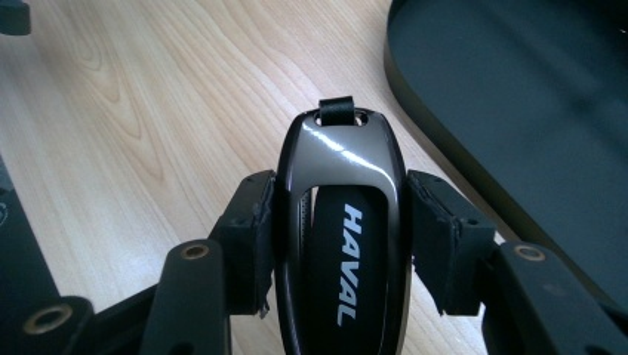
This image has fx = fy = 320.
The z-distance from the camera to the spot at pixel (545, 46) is 224 mm.
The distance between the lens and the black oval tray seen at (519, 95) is 217 mm.
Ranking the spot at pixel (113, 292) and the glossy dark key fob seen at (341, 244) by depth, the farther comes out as the spot at pixel (113, 292).
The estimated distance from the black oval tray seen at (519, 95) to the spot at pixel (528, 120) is 19 mm.
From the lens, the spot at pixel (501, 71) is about 223 mm away.
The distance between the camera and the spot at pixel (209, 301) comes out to 55 mm.
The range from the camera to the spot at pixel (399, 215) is 87 mm.
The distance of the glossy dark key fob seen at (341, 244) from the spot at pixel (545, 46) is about 235 mm.
